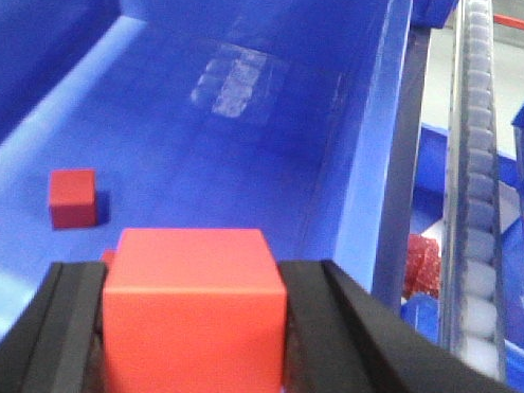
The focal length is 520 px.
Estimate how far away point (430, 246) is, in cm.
107.7
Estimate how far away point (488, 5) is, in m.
0.775
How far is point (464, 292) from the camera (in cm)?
44.1
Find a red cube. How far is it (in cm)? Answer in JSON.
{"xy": [73, 185], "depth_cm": 42.0}
